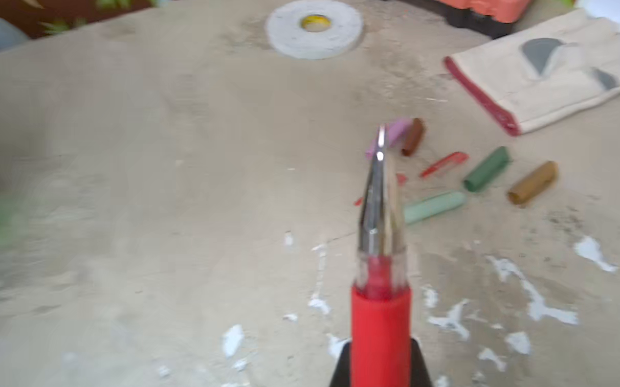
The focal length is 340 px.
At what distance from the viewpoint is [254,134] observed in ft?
1.138

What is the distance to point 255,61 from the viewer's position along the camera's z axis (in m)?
0.415

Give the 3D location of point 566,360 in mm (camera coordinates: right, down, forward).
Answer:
(166, 102, 206)

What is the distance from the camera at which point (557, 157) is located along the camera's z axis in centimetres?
29.2

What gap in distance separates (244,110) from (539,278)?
0.999 feet

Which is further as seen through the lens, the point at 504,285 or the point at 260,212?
the point at 260,212

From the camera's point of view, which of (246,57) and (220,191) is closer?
(220,191)

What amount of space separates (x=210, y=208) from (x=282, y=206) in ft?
0.192

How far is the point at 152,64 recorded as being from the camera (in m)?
0.427

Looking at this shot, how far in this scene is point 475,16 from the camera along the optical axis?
39.2 cm

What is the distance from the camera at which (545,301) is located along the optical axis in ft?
0.743

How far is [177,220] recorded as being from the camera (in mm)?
302

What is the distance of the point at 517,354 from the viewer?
21.3 centimetres

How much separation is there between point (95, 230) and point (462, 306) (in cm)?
28.5

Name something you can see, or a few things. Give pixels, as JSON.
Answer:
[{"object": "bare-tipped red pen", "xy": [380, 318]}]

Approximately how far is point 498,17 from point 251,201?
0.346m

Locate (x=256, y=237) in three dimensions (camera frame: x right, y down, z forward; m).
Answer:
(-0.040, 0.031, 0.285)

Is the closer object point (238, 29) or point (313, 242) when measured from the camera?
point (313, 242)
